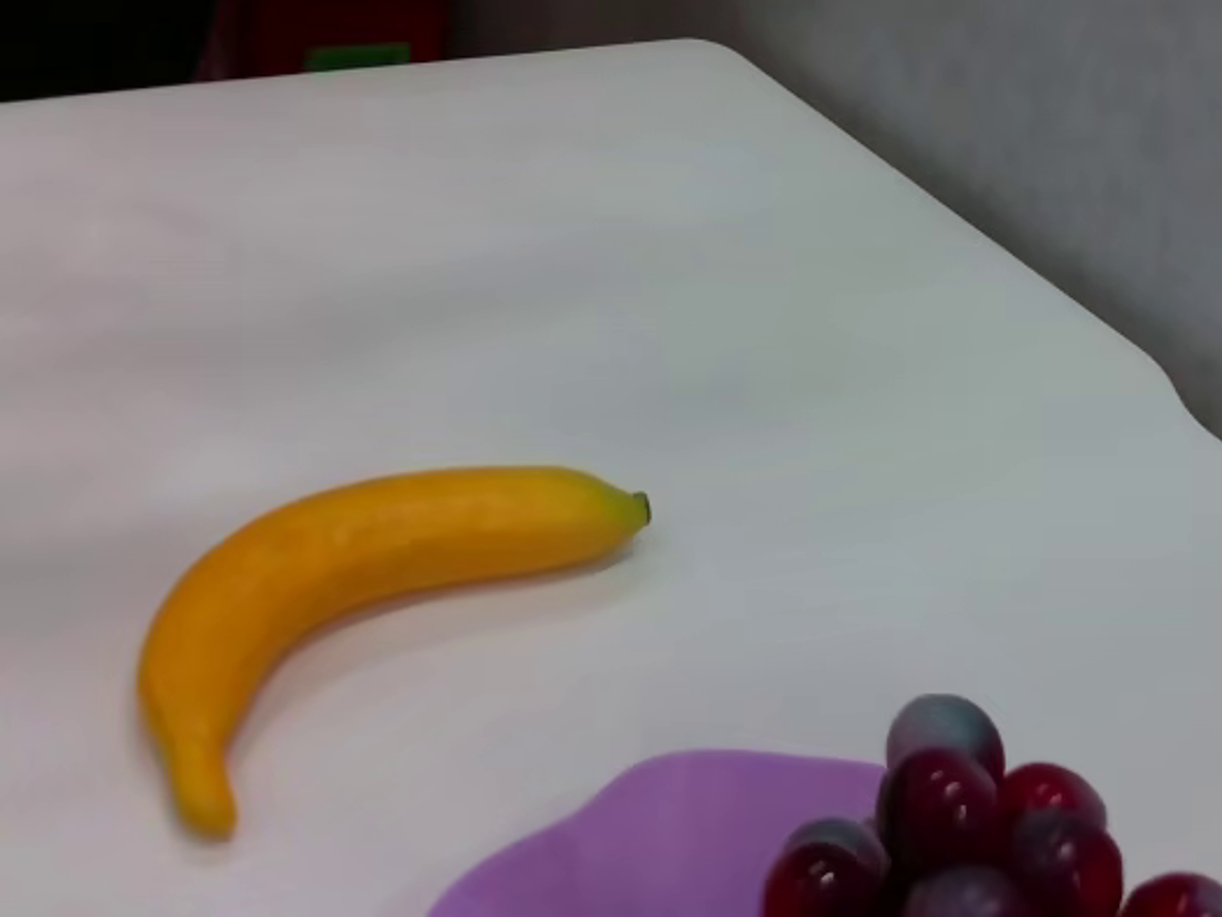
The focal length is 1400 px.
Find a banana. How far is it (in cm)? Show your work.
Position in the image: (343, 550)
Edge pixels: (154, 742), (525, 468)
Size in pixels = √((525 − 154)² + (742 − 468)²) = 461 px
Physical size ≈ 15.2 cm
Depth = focal length × physical size ÷ size in pixels = 1400 × 15.2 ÷ 461 = 46.2 cm
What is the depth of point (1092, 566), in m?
0.603
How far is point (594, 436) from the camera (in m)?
0.596
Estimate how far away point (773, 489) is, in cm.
59.5
